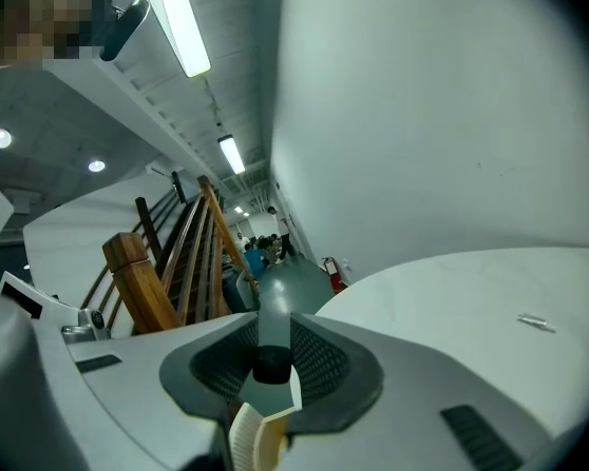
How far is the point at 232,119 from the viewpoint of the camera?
174.3 cm

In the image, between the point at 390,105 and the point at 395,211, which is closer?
the point at 390,105

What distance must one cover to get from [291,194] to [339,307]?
2180 millimetres

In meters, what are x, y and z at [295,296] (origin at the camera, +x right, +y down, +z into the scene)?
(0.017, 0.878, 2.218)

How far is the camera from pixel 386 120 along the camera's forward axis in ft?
1.56

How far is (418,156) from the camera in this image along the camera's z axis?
0.44 meters

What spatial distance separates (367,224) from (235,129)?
7.196ft

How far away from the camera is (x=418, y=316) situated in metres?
0.27

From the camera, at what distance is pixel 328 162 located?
102.3 cm

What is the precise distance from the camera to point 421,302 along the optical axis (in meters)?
0.29

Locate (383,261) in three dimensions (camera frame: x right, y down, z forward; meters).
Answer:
(0.541, 0.157, 0.913)

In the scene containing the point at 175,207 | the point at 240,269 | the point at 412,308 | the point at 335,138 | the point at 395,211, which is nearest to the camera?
the point at 412,308

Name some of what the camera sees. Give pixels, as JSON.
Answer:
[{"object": "drawer", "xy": [257, 447]}, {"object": "tube", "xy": [271, 358]}]

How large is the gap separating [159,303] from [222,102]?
2.01 meters

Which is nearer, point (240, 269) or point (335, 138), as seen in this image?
point (335, 138)

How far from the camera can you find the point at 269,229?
4844mm

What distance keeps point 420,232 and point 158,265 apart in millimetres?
3175

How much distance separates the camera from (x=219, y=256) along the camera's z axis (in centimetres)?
207.0
